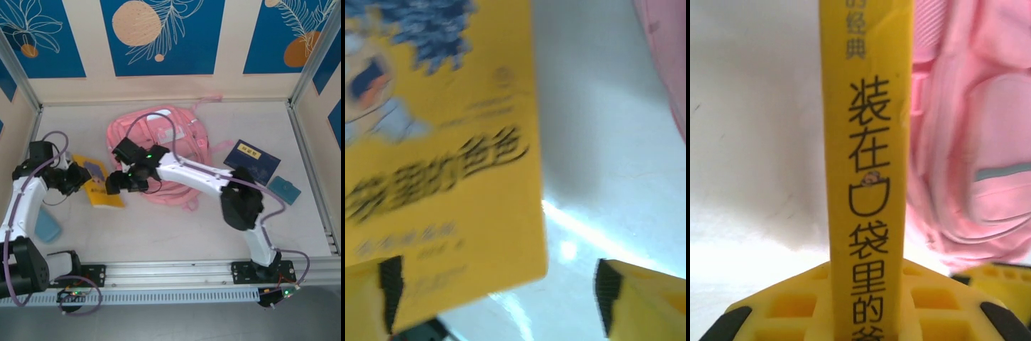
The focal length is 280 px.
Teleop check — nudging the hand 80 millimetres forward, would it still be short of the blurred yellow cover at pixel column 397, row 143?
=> No
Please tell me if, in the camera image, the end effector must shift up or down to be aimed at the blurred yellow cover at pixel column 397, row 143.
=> Up
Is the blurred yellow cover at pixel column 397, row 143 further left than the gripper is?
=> Yes
